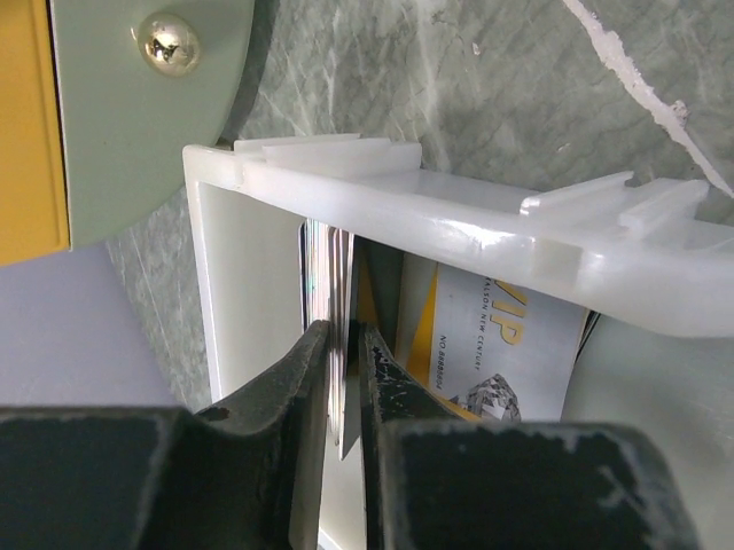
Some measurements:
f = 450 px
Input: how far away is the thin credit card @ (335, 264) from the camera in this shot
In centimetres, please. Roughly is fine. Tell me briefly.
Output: The camera is separated from the thin credit card @ (335, 264) by 14 centimetres.
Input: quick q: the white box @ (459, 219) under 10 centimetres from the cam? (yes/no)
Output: yes
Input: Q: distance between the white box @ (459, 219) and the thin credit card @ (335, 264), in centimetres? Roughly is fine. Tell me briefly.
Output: distance from the white box @ (459, 219) to the thin credit card @ (335, 264) is roughly 7 centimetres
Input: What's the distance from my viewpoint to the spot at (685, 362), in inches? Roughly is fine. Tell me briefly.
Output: The z-distance from the camera to the spot at (685, 362) is 5 inches.
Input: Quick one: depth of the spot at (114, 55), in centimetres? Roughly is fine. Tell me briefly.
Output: The z-distance from the camera to the spot at (114, 55) is 17 centimetres.
